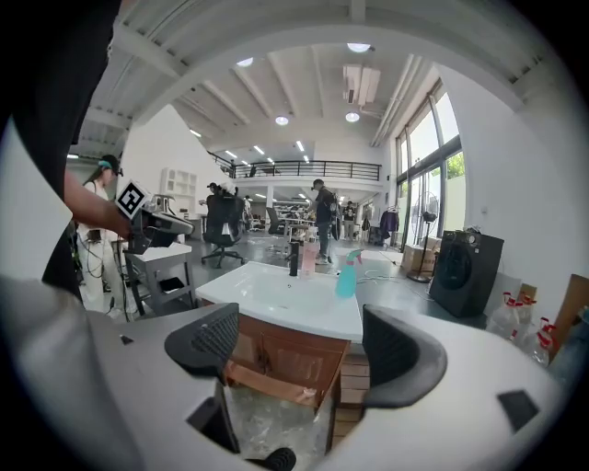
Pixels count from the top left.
What distance separates pixel x=409, y=282 from the camera?
A. 1.33 m
B. 2.65 m
C. 1.88 m
D. 3.75 m
Answer: C.
Of pixel x=228, y=154 and pixel x=371, y=226, which one is farther from the camera?
A. pixel x=371, y=226
B. pixel x=228, y=154
Answer: B.
Depth estimate for pixel x=221, y=189, please.
A. 1.74 m
B. 2.57 m
Answer: A.
Let me know the depth of pixel x=179, y=188.
A. 1.96 m
B. 3.25 m
Answer: B.
I need to know which of pixel x=396, y=233 and pixel x=227, y=281 is farther from the camera.
A. pixel x=227, y=281
B. pixel x=396, y=233
Answer: B.
